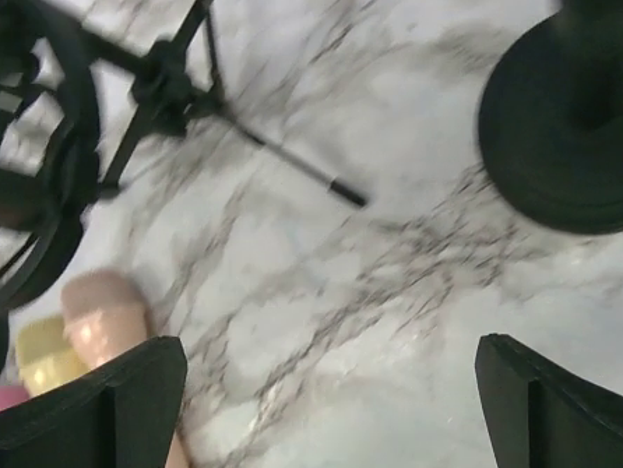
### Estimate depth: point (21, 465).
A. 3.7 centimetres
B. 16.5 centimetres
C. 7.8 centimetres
C.

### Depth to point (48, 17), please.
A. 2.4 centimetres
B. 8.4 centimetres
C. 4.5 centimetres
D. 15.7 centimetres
D.

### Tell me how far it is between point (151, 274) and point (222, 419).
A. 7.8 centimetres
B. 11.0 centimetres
B.

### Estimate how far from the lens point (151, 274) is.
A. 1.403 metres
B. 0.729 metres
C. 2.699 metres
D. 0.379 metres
D.

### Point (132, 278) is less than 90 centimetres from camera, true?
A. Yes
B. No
A.

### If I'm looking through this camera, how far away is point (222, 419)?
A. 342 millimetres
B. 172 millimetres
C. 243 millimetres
A.

